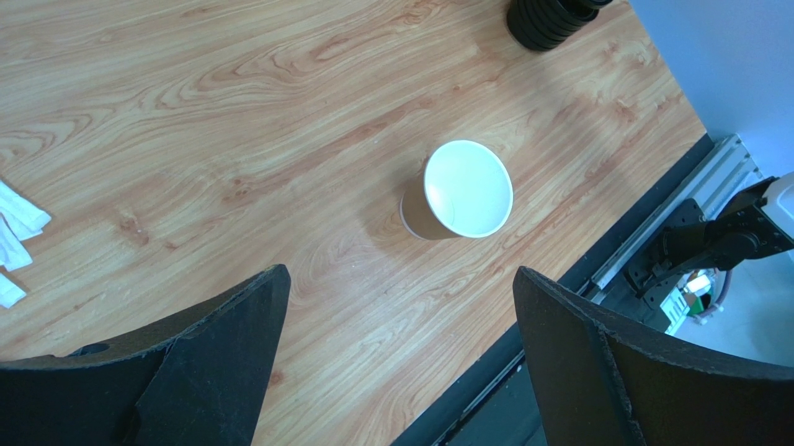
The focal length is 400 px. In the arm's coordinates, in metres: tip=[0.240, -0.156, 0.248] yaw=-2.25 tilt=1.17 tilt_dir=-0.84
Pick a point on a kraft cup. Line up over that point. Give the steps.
Kraft cup: pixel (456, 203)
Going straight down, the gripper lands at: (306, 310)
Error right in the picture ≈ 0.137 m
Error up in the picture ≈ 0.109 m
Picture right, in the arm's axes = (cos(yaw), sin(yaw)) = (cos(-2.25), sin(-2.25)) = (-0.628, -0.778)
Picture up, in the arm's axes = (-sin(yaw), cos(yaw)) = (0.778, -0.628)
Move = error right * picture right + error up * picture up = 0.137 * (-0.628, -0.778) + 0.109 * (0.778, -0.628) = (-0.001, -0.175) m
Goal = tip + move = (0.240, -0.156) + (-0.001, -0.175) = (0.239, -0.331) m
Distance to move = sqrt((-0.001)^2 + (-0.175)^2) = 0.175 m
Already lined up (within 0.02 m)? 0.175 >= 0.02, so no
